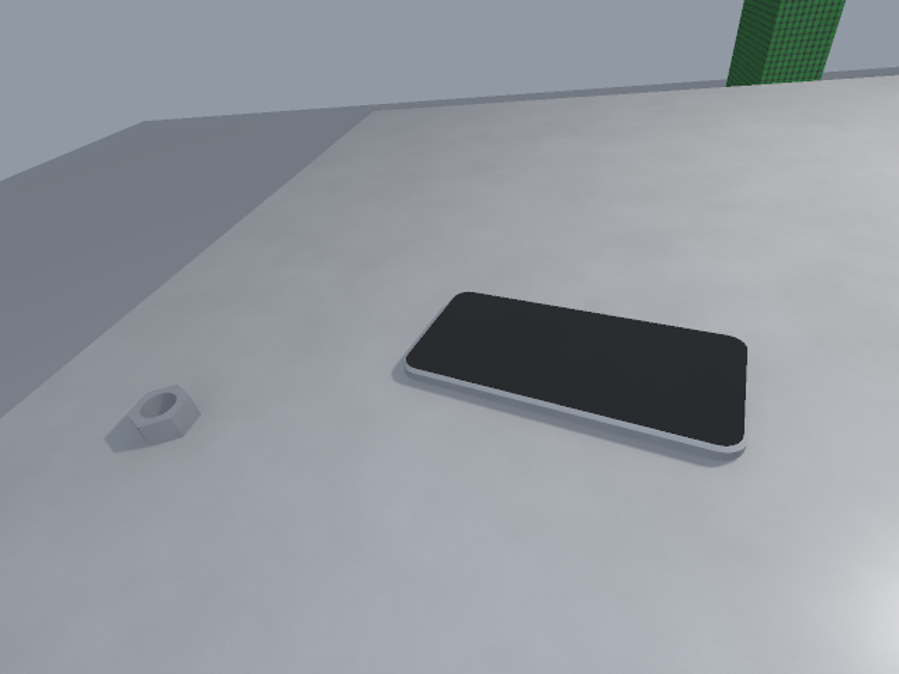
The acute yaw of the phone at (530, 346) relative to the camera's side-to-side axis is 26 degrees.
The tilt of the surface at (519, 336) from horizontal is 0 degrees.
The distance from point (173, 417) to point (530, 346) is 17.7 cm.
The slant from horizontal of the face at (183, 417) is 89 degrees.
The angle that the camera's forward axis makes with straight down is 52 degrees.
